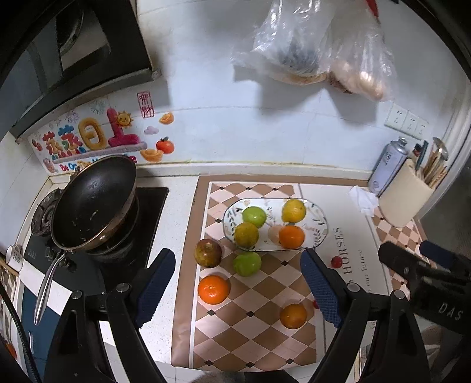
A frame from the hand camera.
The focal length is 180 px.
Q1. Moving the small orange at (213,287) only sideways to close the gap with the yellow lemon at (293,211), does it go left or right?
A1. right

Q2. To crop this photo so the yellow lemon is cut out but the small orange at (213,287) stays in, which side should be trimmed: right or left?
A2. right

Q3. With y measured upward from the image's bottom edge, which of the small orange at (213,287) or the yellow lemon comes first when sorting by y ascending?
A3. the small orange

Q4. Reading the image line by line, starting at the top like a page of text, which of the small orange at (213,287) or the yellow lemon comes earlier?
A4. the yellow lemon

